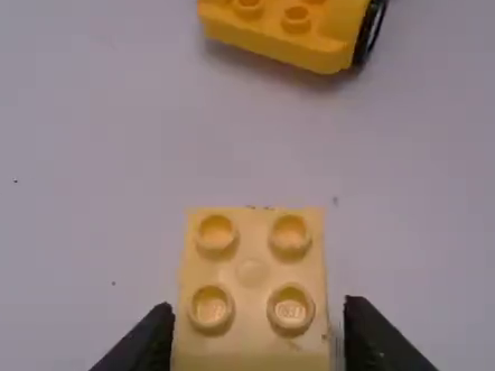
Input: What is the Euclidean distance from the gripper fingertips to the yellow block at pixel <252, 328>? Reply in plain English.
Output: The distance from the fingertips to the yellow block at pixel <252, 328> is 1.0 cm.
